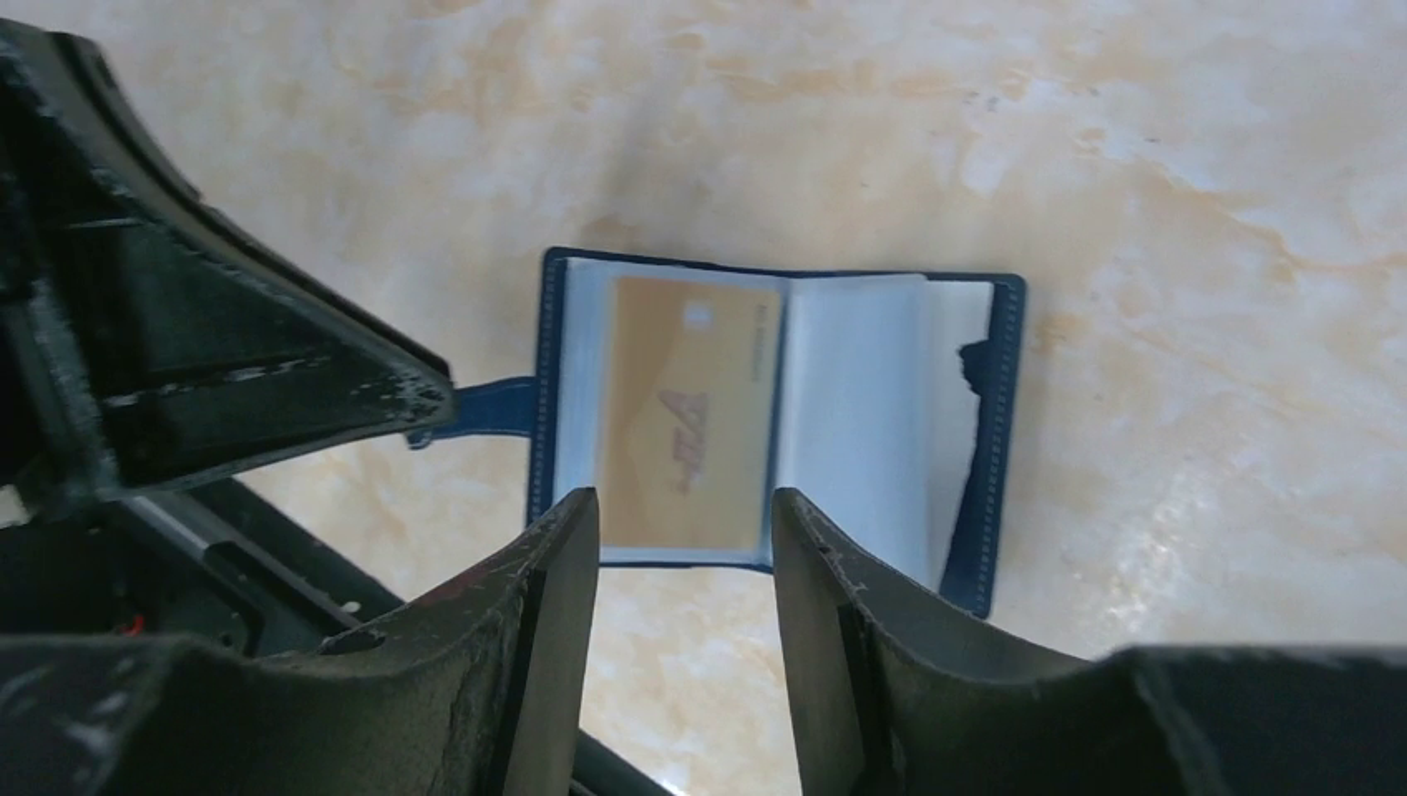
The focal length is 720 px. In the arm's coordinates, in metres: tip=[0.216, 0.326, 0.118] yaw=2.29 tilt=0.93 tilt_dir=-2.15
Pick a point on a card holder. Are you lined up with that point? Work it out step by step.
Card holder: at (515, 407)
Spot straight below the gripper: (780, 469)
Gap right in the picture ≈ -0.076 m
Gap up in the picture ≈ 0.020 m
Picture right, in the arm's axes = (cos(yaw), sin(yaw)) = (cos(2.29), sin(2.29)) = (-0.659, 0.752)
Picture up, in the arm's axes = (-sin(yaw), cos(yaw)) = (-0.752, -0.659)
Move = gap right × picture right + gap up × picture up = -0.076 × (-0.659, 0.752) + 0.020 × (-0.752, -0.659) = (0.035, -0.070) m
Target = tip + move = (0.216, 0.326) + (0.035, -0.070) = (0.251, 0.256) m
Distance to move = √(0.035² + (-0.070)²) = 0.078 m
Lined up (within 0.02 m)? 0.078 ≥ 0.02, so no
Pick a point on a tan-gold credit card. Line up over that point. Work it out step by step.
Tan-gold credit card: at (691, 382)
Spot straight below the gripper: (780, 469)
Gap right in the picture ≈ -0.025 m
Gap up in the picture ≈ 0.028 m
Picture right, in the arm's axes = (cos(yaw), sin(yaw)) = (cos(2.29), sin(2.29)) = (-0.659, 0.752)
Picture up, in the arm's axes = (-sin(yaw), cos(yaw)) = (-0.752, -0.659)
Move = gap right × picture right + gap up × picture up = -0.025 × (-0.659, 0.752) + 0.028 × (-0.752, -0.659) = (-0.005, -0.037) m
Target = tip + move = (0.216, 0.326) + (-0.005, -0.037) = (0.211, 0.289) m
Distance to move = √((-0.005)² + (-0.037)²) = 0.037 m
Lined up before moving (within 0.02 m)? 0.037 ≥ 0.02, so no
